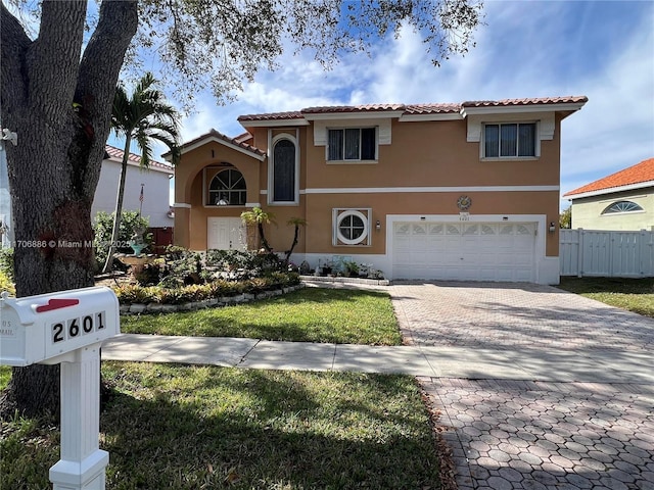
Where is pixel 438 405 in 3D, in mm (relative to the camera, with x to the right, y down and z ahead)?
(1189, 1710, 3875)

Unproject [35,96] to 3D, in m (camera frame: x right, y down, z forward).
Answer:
(-2.49, -1.27, 3.11)

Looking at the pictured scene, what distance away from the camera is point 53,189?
3.21 metres

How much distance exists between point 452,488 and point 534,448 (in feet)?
3.26

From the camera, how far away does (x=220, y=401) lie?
3785 mm

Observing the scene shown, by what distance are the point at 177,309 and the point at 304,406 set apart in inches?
214

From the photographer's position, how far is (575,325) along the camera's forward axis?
25.2 ft

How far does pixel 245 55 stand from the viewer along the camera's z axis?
7.59 meters

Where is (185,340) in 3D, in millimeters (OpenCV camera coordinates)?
(-2346, 1584, 6047)

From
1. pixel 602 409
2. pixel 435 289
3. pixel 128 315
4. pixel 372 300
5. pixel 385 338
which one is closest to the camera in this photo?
pixel 602 409

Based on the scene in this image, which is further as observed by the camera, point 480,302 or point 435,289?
point 435,289

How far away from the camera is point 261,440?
309 cm

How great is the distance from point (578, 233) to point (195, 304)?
15.2 meters

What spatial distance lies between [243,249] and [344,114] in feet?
22.8

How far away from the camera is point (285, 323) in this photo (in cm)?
713

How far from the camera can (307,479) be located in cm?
262

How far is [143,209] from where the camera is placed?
75.8 feet

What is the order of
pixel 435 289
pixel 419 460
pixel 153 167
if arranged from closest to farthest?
pixel 419 460 < pixel 435 289 < pixel 153 167

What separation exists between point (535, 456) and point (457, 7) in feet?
22.9

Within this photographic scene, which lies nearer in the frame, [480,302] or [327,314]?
[327,314]

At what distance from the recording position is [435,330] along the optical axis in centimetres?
711

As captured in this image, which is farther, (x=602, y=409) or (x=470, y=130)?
(x=470, y=130)

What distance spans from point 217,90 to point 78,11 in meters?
5.27
